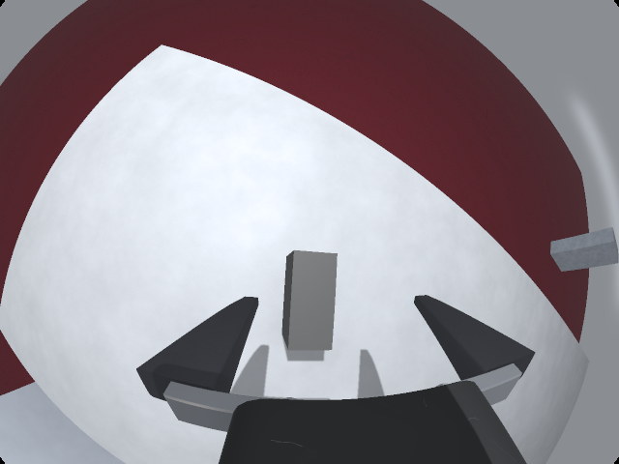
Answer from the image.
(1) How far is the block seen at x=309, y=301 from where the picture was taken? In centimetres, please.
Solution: 16.1 centimetres
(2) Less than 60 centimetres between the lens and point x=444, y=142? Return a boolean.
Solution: False
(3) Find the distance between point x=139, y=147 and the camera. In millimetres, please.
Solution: 202 millimetres
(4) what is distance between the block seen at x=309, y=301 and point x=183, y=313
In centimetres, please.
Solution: 11.9 centimetres
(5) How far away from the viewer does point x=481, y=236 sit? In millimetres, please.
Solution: 270 millimetres
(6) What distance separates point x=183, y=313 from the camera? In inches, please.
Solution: 7.3 inches
